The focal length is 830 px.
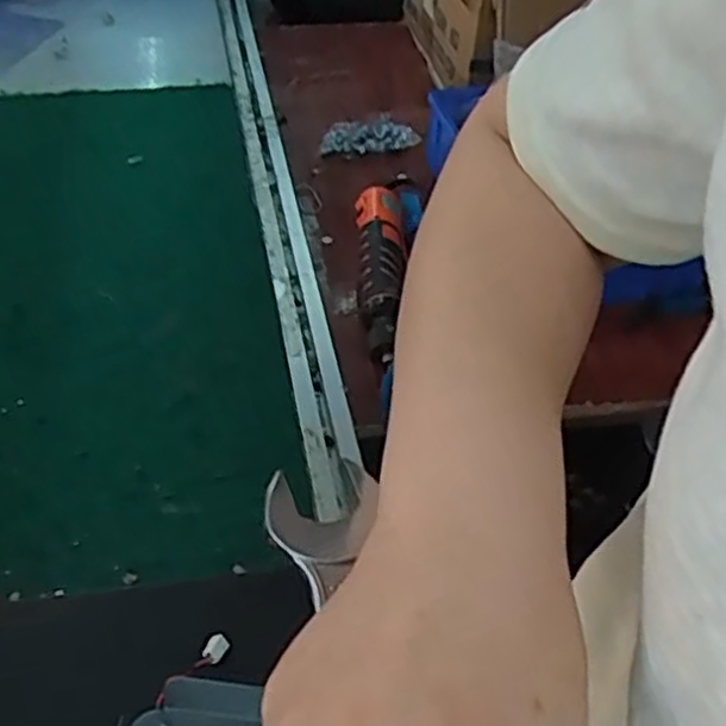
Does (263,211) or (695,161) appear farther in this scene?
(263,211)

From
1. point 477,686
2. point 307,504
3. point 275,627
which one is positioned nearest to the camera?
point 477,686

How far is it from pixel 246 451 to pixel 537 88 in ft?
1.230

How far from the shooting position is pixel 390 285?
29.46 inches

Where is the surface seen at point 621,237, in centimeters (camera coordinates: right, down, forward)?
(9.0, -4.4, 30.0)

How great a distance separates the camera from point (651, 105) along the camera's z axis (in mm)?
255

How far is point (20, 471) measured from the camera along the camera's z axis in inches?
22.81

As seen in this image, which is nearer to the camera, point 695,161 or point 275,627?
point 695,161

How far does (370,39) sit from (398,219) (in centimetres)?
51.4

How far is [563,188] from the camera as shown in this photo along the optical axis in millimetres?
299

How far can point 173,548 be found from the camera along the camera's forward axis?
0.538 meters

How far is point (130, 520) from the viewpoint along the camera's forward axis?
55.6 centimetres

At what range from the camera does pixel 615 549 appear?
312mm

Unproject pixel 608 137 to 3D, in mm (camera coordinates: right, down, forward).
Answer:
(78, -72, 273)

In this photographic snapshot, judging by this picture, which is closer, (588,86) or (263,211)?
(588,86)

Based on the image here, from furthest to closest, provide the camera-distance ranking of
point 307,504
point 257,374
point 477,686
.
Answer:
1. point 257,374
2. point 307,504
3. point 477,686

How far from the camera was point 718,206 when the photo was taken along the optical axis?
7.64 inches

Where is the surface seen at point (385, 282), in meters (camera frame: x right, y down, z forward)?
(0.019, -0.071, 0.746)

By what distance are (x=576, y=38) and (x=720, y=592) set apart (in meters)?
0.203

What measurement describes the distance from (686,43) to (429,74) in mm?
1033

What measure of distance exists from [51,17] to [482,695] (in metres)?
1.223

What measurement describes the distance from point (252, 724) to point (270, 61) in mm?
1023

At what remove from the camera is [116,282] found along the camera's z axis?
738 mm
